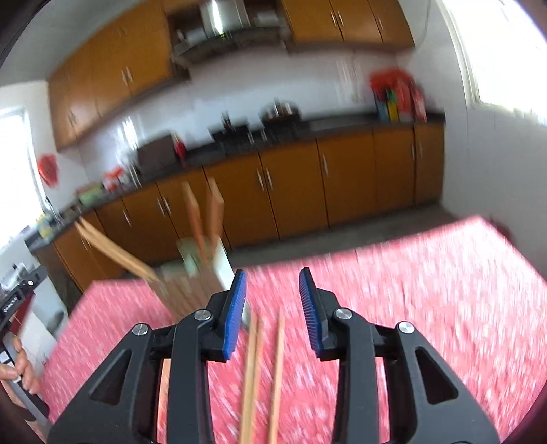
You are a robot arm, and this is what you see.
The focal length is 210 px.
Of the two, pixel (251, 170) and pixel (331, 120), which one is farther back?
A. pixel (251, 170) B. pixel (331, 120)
B

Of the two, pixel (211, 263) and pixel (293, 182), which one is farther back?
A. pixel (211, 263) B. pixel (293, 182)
B

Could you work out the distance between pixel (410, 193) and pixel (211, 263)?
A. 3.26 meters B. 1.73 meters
B

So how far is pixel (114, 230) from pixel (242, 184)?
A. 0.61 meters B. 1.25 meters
B

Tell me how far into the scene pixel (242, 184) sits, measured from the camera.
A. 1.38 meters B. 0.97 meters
A

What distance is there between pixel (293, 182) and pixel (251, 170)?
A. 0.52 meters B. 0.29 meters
B

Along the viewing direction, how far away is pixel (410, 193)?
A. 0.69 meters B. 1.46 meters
B

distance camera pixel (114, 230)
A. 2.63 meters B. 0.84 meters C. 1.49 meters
C

